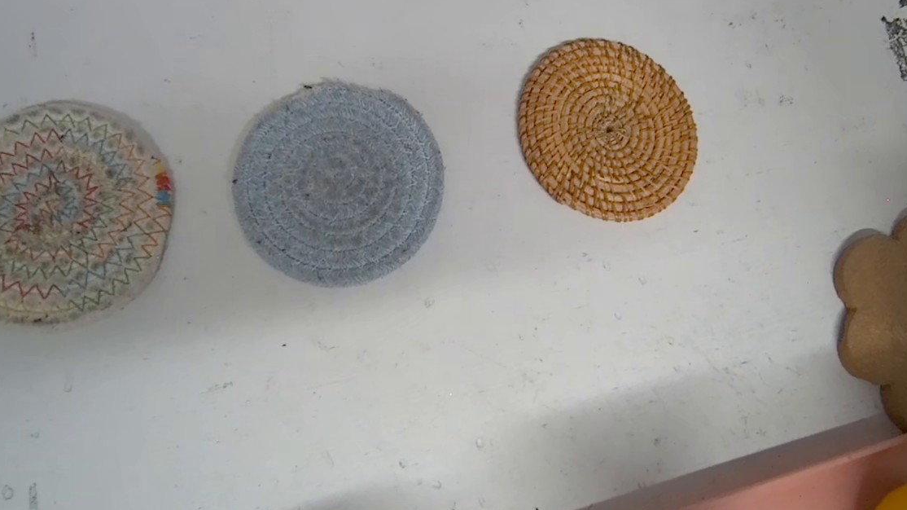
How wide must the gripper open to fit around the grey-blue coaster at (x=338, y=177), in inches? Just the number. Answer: 4.2
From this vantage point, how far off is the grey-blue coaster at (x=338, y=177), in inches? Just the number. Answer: 11.2
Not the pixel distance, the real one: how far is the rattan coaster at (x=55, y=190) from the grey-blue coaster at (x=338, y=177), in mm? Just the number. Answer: 133
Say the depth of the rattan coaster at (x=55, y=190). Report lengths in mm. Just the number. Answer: 262
